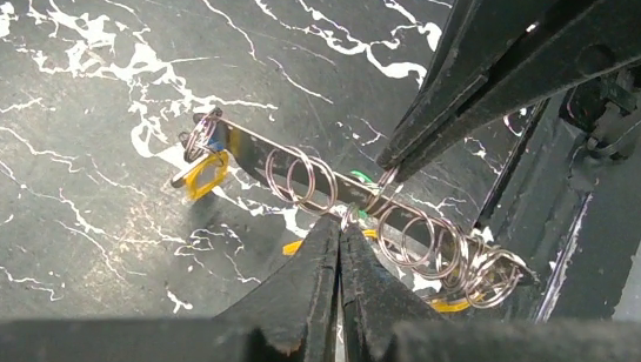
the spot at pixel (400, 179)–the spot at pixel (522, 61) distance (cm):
6.0
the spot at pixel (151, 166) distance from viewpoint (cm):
30.7
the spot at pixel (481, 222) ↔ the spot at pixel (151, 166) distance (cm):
22.5
